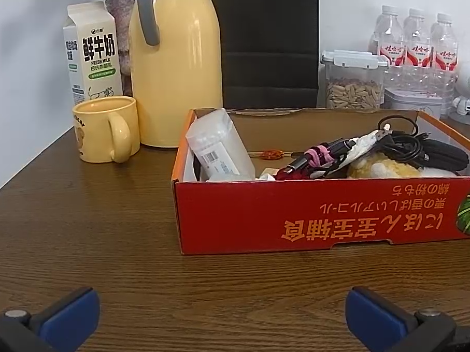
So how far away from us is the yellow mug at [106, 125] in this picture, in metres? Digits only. 0.509
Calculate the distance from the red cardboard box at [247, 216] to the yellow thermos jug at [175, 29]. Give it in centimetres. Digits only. 31.9
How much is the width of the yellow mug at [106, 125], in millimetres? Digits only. 92
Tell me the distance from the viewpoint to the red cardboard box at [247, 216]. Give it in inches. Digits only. 12.4
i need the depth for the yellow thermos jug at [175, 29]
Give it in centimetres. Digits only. 49.9
